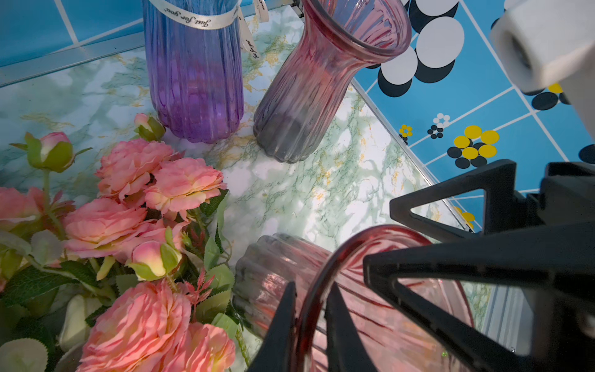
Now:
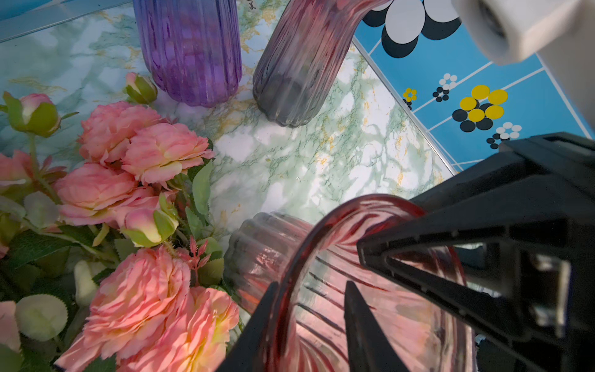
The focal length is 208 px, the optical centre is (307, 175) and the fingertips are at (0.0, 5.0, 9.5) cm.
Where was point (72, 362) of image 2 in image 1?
out of view
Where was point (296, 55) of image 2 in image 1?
[297, 97]
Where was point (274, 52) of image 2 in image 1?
[275, 94]
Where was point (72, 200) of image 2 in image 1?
[79, 235]
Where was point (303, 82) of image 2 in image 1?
[302, 121]
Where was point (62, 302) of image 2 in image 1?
[44, 345]
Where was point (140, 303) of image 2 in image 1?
[139, 340]
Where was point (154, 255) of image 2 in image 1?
[155, 290]
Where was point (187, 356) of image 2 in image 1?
out of view
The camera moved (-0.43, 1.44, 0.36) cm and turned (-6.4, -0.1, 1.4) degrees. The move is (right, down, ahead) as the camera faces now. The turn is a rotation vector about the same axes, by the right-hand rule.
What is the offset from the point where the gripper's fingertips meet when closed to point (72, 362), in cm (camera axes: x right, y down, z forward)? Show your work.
Match in image 1: out of view, so can't triangulate
Depth by eye ≈ 14.7 cm
Right of the camera ≈ -16.6 cm
Down from the camera ≈ 12.3 cm
From the fingertips = (right, down, depth) − fingertips = (-16.6, 12.3, 14.7) − (0.0, 5.0, 9.5) = (-16.6, 7.3, 5.2) cm
Would the fingertips close on that exact spot? no
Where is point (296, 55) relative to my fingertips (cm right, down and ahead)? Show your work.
Match in image 1: (297, 97)
Lens distortion: small, but non-square pixels can throw off triangulation
Depth by eye ≈ 22.2 cm
Right of the camera ≈ -1.2 cm
Down from the camera ≈ -11.9 cm
From the fingertips = (right, down, depth) − fingertips = (-1.2, -11.9, 22.2) − (0.0, 5.0, 9.5) = (-1.2, -16.9, 12.7) cm
Would the fingertips close on that exact spot? no
